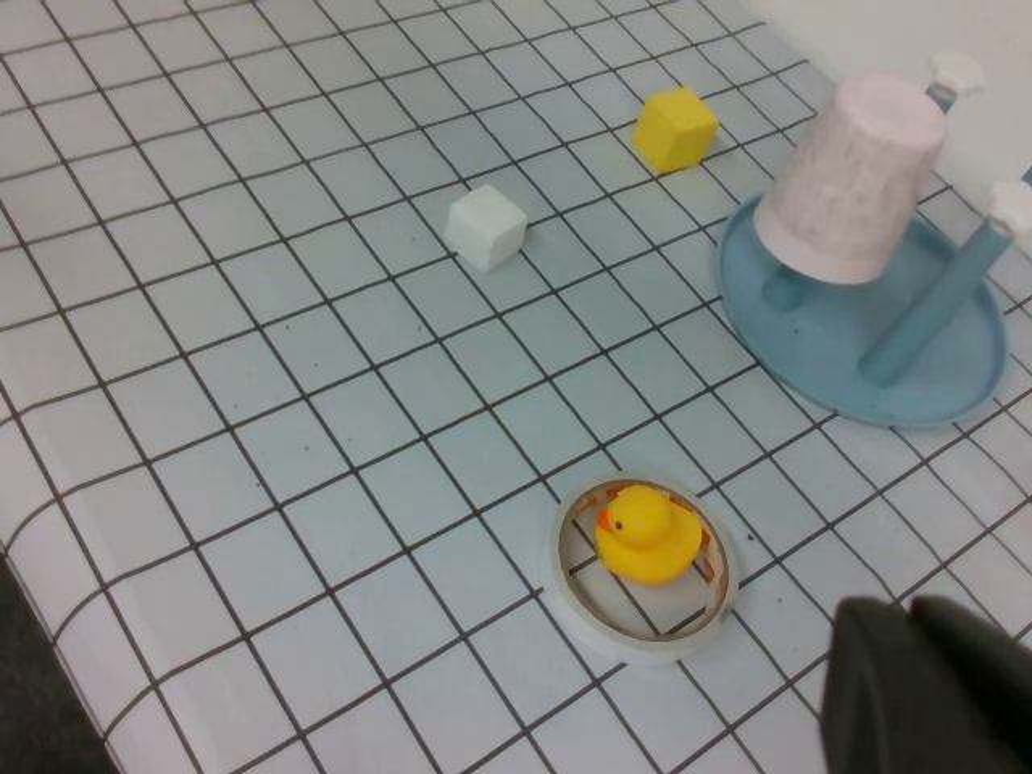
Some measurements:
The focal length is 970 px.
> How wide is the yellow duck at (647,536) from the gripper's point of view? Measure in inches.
1.9 inches
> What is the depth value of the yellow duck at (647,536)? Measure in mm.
442 millimetres
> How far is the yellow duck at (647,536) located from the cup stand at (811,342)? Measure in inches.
7.9 inches
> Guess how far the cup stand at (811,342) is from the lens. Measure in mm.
575 millimetres
